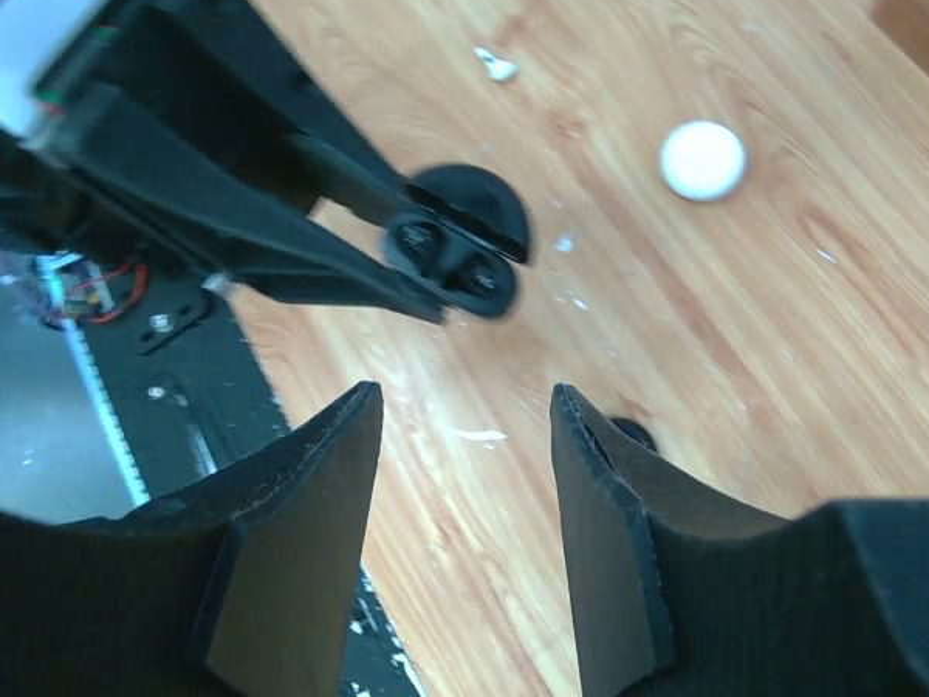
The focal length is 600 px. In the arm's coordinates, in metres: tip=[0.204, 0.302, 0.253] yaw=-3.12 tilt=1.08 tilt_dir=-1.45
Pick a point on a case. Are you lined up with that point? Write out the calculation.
Case: pixel (457, 256)
Where the gripper would land if it went straight down: (550, 428)
Offset right in the image ~ -0.009 m
Offset up in the image ~ 0.046 m
Image right, in the arm's axes = (cos(yaw), sin(yaw)) = (cos(-3.12), sin(-3.12)) = (-1.000, -0.022)
Image up, in the arm's axes = (-sin(yaw), cos(yaw)) = (0.022, -1.000)
Move = offset right * image right + offset up * image up = -0.009 * (-1.000, -0.022) + 0.046 * (0.022, -1.000) = (0.010, -0.046) m
Goal = tip + move = (0.204, 0.302) + (0.010, -0.046) = (0.214, 0.256) m
Distance to move = sqrt(0.010**2 + (-0.046)**2) = 0.047 m
Lined up (within 0.02 m)? 0.047 >= 0.02, so no
